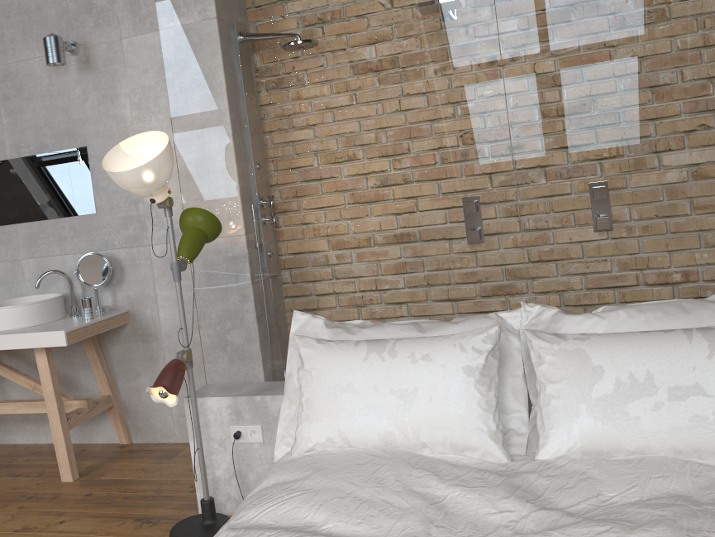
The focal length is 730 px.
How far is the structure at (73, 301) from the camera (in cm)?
407.6
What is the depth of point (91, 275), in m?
3.96
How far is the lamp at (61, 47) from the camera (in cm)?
397.6
